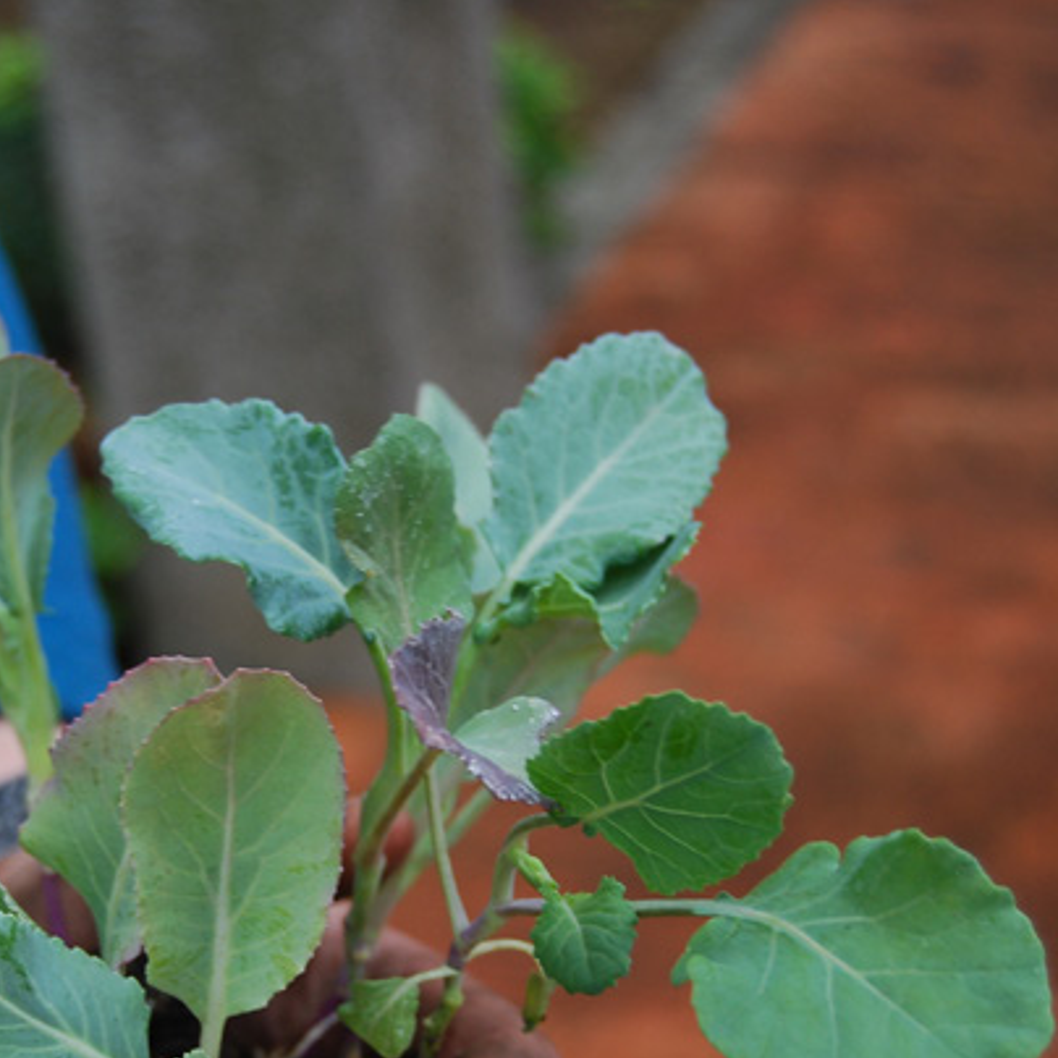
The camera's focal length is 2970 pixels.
distance camera the green leaf @ (234,841)
[centimeters]
57.0
Work out how far the spot at (276,454) is from the camera's viewpoint. [centimeters]
59.6
Give the depth of the spot at (37,1056) relative to the camera. [centimeters]
56.3
How far is the spot at (637,472) from me, looking through this camera (centimeters)?
60.7
i need the depth for the spot at (627,566)
[centimeters]
60.6
